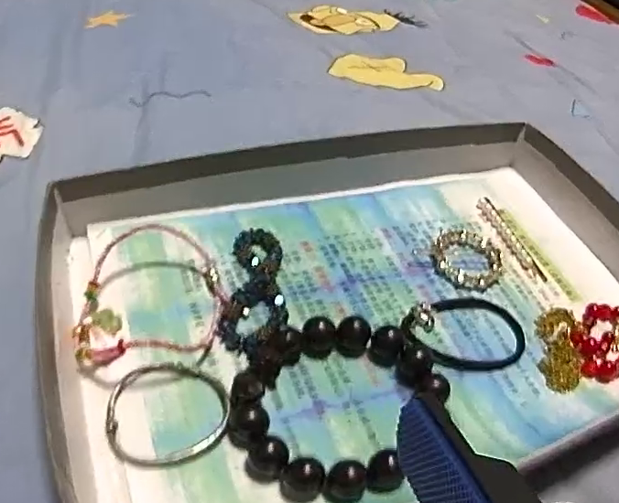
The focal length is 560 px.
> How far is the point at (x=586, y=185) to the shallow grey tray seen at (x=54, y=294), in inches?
Straight line: 11.7 inches.
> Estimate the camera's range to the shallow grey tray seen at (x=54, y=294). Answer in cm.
Looks like 21.5 centimeters.
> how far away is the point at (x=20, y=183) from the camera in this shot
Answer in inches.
About 11.3 inches from the camera.
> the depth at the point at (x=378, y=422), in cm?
I'd estimate 21.2 centimeters.
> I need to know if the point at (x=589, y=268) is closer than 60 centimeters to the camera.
Yes.
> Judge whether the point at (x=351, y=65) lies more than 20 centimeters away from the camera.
Yes.
